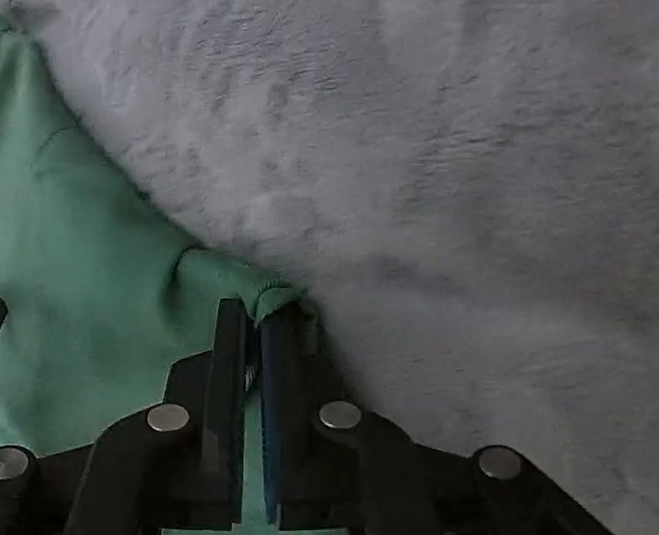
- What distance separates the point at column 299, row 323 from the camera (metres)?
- Close to 0.113 metres.
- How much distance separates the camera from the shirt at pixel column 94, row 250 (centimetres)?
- The shirt at pixel column 94, row 250 sits about 14.3 centimetres away.
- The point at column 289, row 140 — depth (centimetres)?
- 10.6 centimetres from the camera.
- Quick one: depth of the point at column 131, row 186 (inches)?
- That's 5.6 inches.
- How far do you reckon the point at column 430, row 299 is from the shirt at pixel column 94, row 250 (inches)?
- Around 4.0 inches, point to point.
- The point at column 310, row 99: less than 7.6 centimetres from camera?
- no
